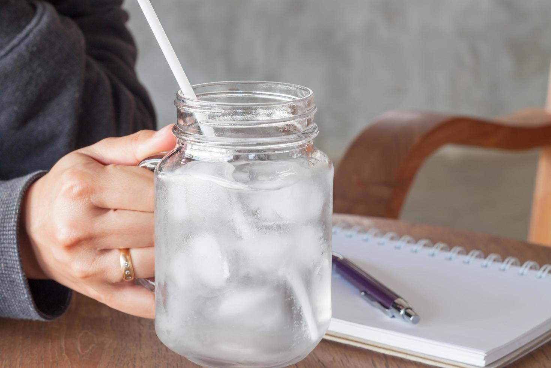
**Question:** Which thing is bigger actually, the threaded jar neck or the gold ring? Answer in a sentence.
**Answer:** In actual size, the bigger of the gold ring and the threaded jar neck is the threaded jar neck.

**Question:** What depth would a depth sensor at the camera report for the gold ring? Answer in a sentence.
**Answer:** The gold ring has a depth from the camera of 0.534 m.

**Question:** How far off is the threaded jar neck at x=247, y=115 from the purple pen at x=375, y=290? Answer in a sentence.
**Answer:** A straight line from the purple pen at x=375, y=290 to the threaded jar neck at x=247, y=115 would be 0.180 m long.

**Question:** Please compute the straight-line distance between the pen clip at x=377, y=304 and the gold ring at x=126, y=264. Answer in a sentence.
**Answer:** The estimated distance from the gold ring at x=126, y=264 to the pen clip at x=377, y=304 is 0.162 m.

